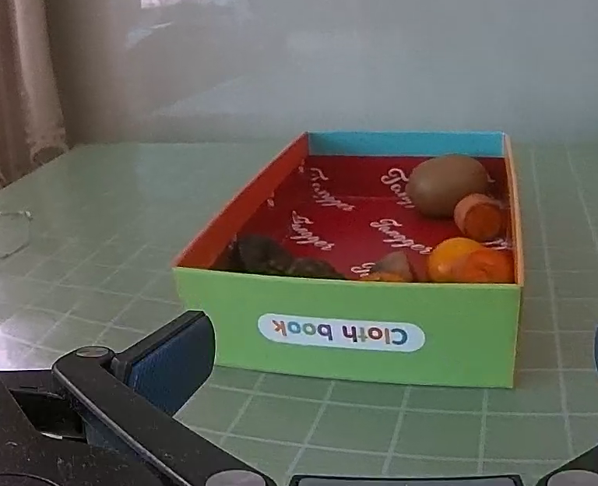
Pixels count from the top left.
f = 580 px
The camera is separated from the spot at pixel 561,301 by 31.8 centimeters.
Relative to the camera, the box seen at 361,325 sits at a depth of 26.2 centimeters.
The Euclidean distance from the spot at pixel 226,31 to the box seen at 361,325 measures 51.8 centimeters.
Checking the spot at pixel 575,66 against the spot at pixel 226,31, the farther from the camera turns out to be the spot at pixel 226,31.
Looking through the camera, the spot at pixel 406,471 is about 22.4 centimeters away.
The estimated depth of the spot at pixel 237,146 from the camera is 66.9 centimeters.
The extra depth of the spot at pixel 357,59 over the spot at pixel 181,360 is 51.0 centimeters.
